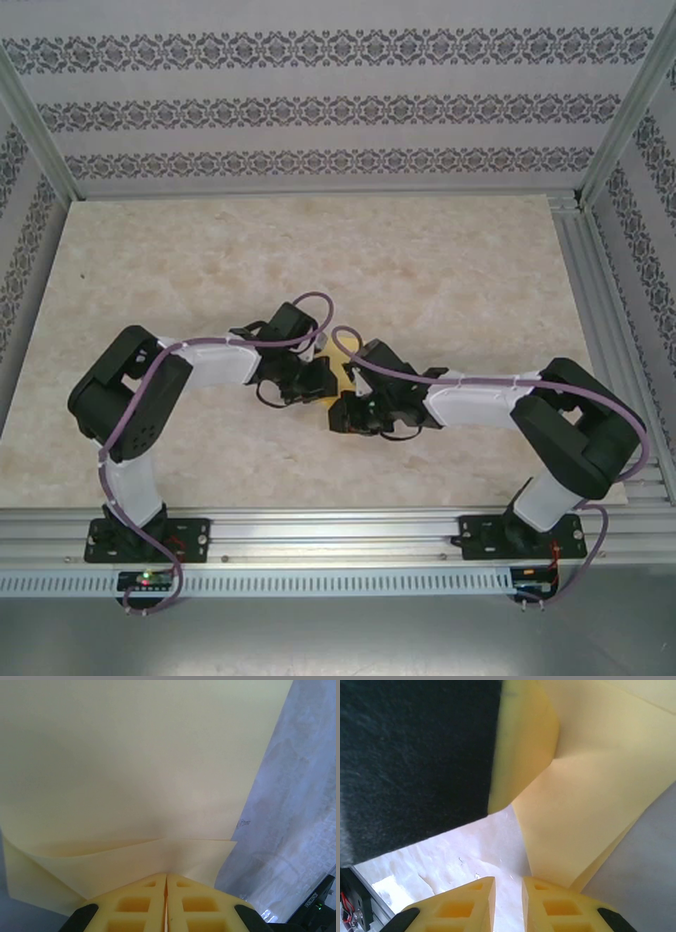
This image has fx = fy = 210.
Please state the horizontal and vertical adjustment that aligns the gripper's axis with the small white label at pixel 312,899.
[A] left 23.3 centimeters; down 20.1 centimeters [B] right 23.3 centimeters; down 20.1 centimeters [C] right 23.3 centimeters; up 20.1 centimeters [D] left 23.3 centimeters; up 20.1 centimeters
B
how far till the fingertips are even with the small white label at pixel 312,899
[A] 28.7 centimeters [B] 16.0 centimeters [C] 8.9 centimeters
B
